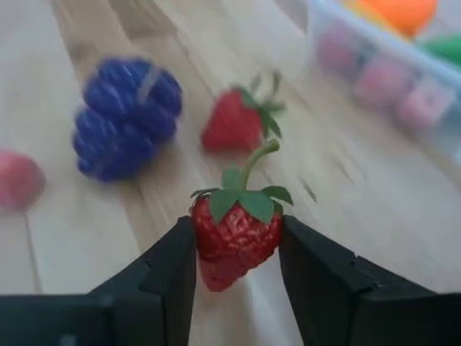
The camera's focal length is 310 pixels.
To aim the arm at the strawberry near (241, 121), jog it 7 millimeters to the right and 25 millimeters up.
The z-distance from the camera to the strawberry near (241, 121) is 163 millimeters.
